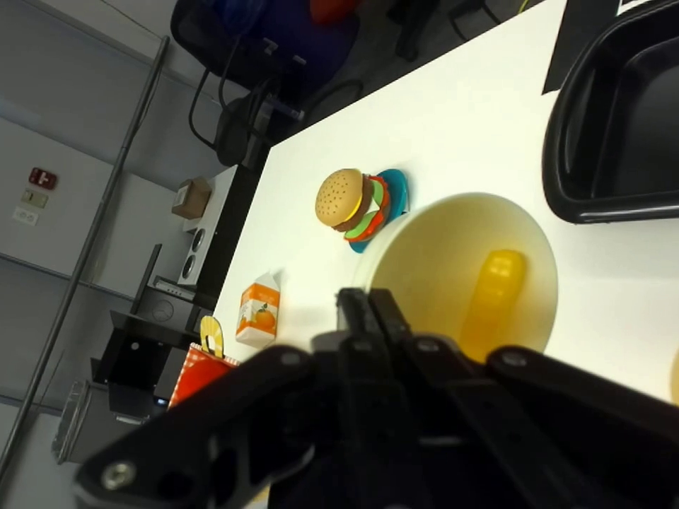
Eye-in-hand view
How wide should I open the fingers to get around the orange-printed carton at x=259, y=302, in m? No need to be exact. 0.05 metres
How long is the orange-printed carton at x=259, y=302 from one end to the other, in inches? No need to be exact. 4 inches
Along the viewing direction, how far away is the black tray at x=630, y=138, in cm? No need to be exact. 35 centimetres
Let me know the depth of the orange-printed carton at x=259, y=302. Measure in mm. 688 millimetres
